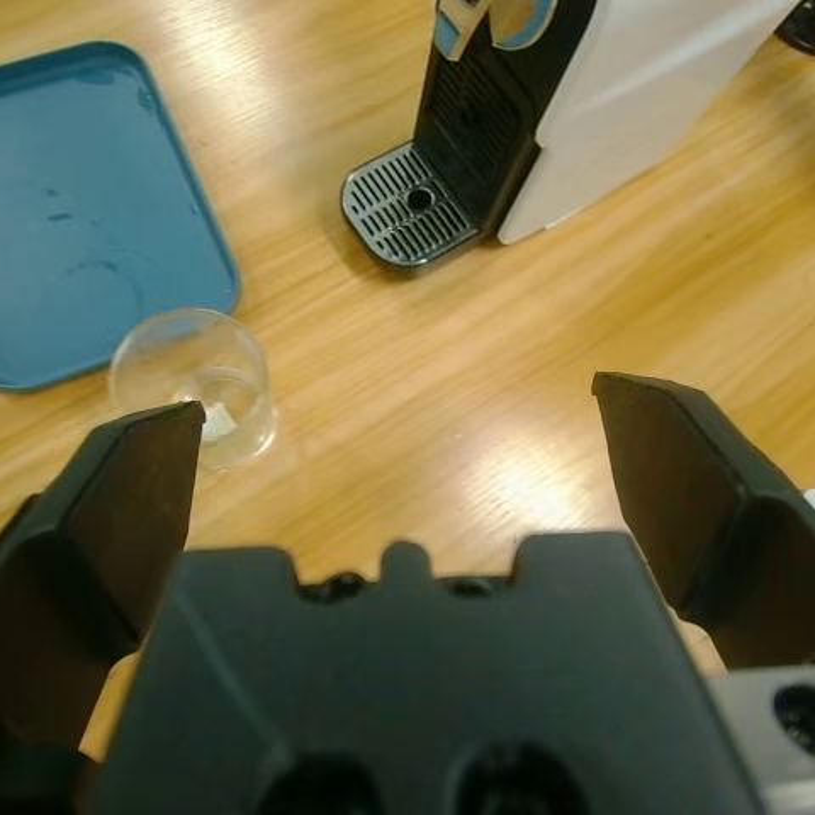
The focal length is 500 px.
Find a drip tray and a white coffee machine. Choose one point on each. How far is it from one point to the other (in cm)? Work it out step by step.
Drip tray: at (401, 207), depth ≈ 34.7 cm
White coffee machine: at (556, 101), depth ≈ 24.5 cm
Gap across the image ≈ 7.4 cm
Depth gap = 34.7 − 24.5 = 10.2 cm
Straight-line distance = √(gap across the image² + depth gap²) = √(7.4² + 10.2²) = 12.6 cm
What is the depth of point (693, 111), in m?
0.35
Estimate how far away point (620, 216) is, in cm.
40.1
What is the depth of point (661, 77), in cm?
27.3
